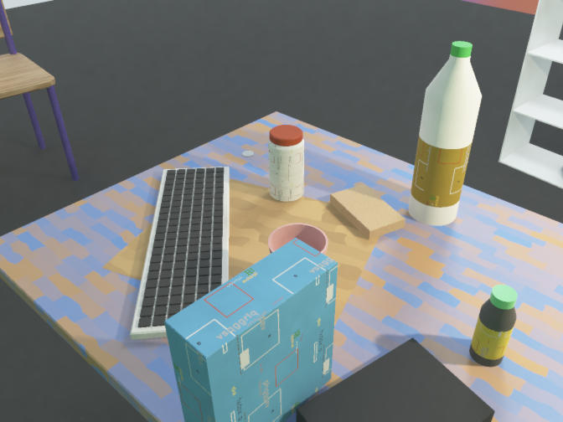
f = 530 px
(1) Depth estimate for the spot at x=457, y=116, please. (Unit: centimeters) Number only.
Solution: 81
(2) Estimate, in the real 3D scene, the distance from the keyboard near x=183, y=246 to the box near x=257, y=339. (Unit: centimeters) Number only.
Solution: 39
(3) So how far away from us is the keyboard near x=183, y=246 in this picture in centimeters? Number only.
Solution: 87
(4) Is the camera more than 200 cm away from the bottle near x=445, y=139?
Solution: no
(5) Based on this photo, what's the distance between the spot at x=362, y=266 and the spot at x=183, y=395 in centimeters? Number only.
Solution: 39
